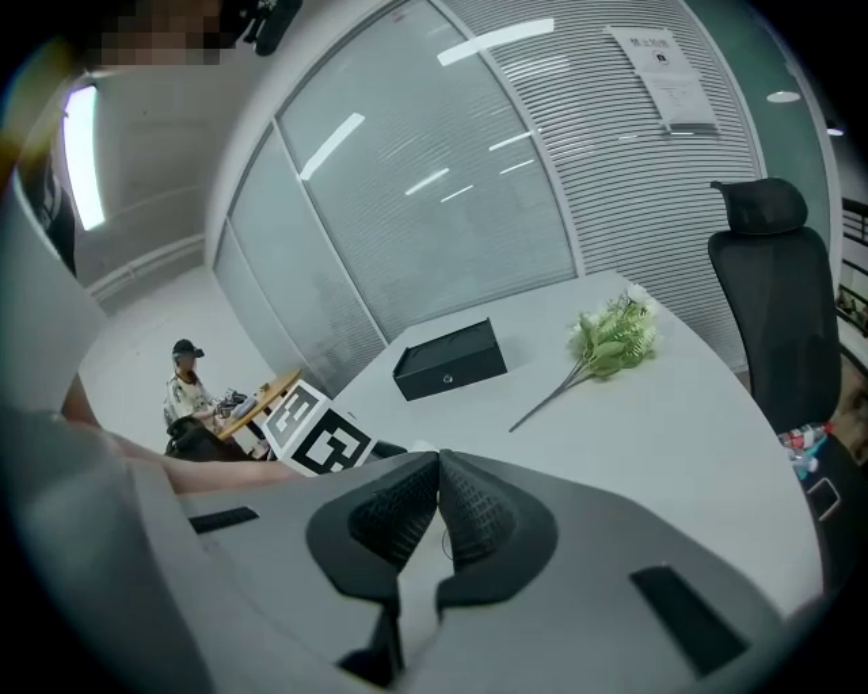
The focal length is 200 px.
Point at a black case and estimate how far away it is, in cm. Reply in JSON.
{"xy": [450, 359], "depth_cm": 42.7}
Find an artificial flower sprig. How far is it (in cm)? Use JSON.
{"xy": [609, 340], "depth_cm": 26.8}
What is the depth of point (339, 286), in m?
1.182
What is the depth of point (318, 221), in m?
0.979
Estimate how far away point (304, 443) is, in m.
0.139
